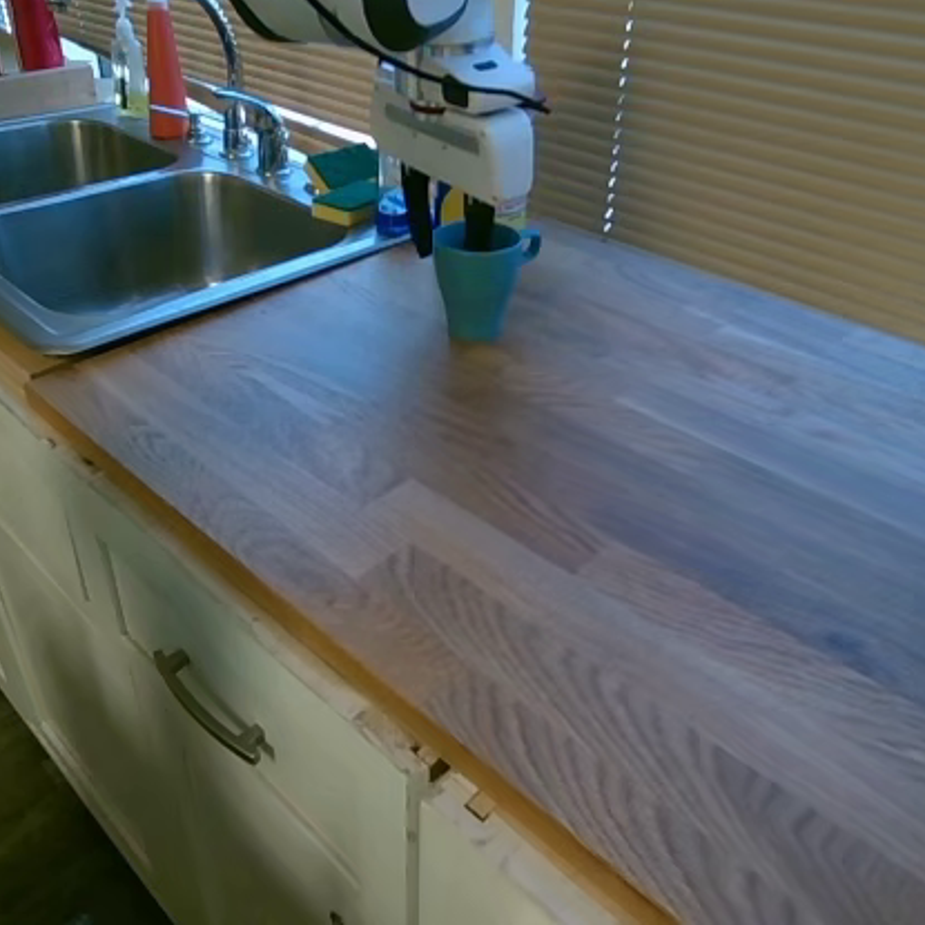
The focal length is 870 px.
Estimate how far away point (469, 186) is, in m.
0.750
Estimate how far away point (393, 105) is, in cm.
81.1
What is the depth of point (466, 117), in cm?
70.4
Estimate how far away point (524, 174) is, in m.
0.722
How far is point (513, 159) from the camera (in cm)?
70.9
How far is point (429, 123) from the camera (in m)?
0.772
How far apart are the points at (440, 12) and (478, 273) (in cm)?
24.8
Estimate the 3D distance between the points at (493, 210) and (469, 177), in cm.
4.3
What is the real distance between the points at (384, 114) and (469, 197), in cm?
13.1
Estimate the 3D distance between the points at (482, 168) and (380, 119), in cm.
15.9
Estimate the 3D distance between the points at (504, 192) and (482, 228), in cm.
6.6
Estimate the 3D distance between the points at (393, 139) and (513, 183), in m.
0.163
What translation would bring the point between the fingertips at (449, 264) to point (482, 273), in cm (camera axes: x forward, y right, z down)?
-3.7, 3.0, 1.4
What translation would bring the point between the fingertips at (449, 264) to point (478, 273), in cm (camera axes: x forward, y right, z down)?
-4.1, 2.5, 1.4
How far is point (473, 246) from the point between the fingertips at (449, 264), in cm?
6.8
